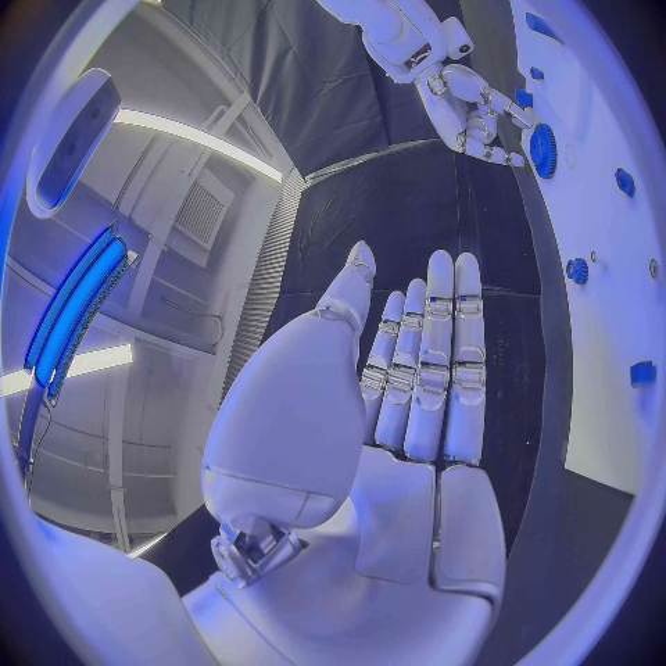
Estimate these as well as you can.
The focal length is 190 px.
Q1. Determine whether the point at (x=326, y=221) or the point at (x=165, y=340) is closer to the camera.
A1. the point at (x=326, y=221)

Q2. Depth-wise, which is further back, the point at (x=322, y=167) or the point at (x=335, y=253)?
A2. the point at (x=322, y=167)

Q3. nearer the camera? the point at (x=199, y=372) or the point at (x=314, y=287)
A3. the point at (x=314, y=287)

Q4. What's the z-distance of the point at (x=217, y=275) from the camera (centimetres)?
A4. about 171.9cm

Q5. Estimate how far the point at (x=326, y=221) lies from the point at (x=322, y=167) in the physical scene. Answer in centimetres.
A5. about 45.5cm

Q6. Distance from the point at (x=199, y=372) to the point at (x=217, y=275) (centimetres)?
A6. about 82.4cm

